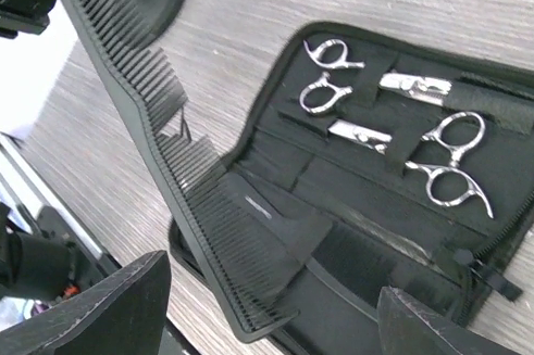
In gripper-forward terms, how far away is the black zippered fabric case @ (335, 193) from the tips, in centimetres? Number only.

14.6

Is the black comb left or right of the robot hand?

left

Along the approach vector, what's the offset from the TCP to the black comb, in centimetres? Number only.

6.4

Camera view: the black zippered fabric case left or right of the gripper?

right

